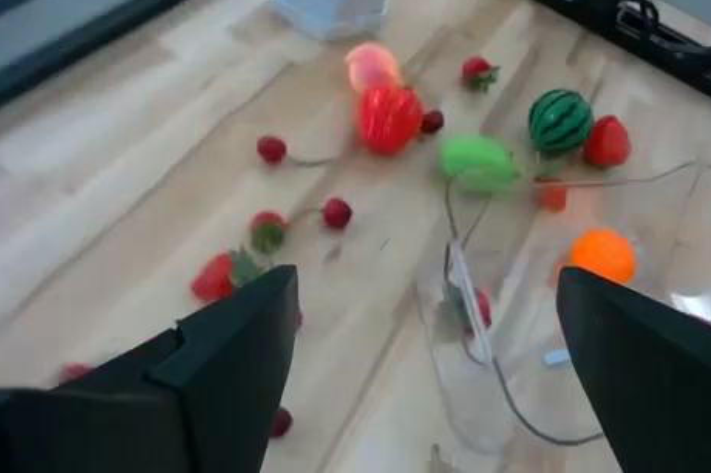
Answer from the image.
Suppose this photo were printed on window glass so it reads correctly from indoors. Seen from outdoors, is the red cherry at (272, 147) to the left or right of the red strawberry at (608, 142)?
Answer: right
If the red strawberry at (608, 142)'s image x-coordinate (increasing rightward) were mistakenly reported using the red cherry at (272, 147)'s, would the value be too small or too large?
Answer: too small
